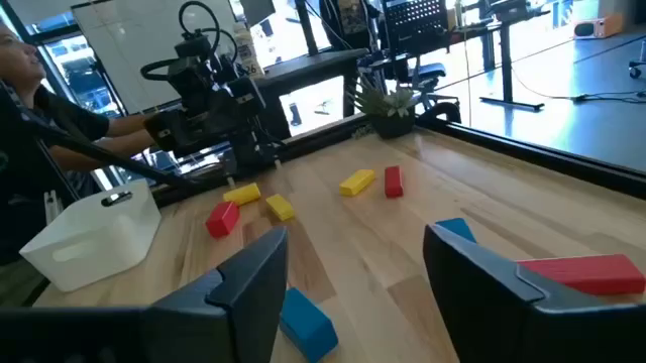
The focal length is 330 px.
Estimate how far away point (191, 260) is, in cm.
46.4
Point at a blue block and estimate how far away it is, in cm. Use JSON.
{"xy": [306, 324], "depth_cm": 26.8}
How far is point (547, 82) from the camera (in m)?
3.258
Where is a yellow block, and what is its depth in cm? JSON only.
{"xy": [361, 177], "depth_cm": 53.1}
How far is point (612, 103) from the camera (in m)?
2.568
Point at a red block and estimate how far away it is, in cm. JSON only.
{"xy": [225, 215], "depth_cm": 50.9}
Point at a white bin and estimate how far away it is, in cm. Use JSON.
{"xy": [95, 241], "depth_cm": 45.5}
